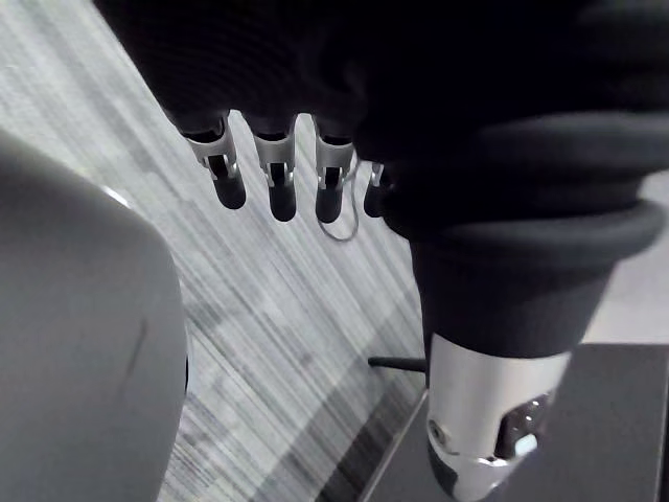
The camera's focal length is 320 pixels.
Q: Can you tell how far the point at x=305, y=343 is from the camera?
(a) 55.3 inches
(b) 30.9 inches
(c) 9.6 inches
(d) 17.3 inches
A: b
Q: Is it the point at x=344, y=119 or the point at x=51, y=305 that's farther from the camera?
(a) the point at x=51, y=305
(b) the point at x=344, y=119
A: a
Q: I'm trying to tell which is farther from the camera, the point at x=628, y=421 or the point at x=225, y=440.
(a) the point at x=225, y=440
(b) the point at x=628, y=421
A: a
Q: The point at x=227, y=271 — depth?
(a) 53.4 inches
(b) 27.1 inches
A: b
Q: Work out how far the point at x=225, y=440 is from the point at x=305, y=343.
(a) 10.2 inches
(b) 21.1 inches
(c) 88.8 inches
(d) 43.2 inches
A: a
